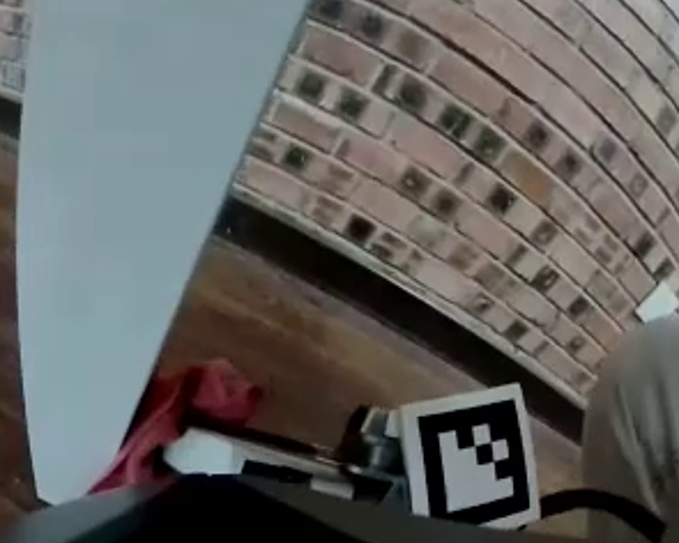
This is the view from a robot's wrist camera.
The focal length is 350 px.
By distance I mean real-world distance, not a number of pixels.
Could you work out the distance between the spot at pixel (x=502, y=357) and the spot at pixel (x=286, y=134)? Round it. 25 inches
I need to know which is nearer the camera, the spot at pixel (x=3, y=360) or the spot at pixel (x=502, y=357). the spot at pixel (x=3, y=360)
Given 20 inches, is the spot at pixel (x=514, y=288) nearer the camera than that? no
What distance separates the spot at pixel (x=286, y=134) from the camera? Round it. 23 inches
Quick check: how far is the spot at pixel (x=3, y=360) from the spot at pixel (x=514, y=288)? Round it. 33 inches
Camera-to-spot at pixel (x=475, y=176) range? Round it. 24 inches
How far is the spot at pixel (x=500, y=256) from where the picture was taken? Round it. 27 inches
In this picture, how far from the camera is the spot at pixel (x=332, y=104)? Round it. 22 inches
